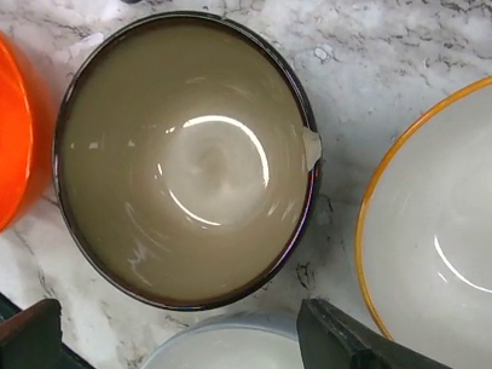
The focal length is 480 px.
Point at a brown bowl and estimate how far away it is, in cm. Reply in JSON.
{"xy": [187, 143], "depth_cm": 23.2}
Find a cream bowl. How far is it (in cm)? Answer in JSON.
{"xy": [472, 234], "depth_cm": 19.8}
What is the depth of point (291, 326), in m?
0.182
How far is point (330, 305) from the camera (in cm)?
13.5
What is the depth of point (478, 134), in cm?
18.8
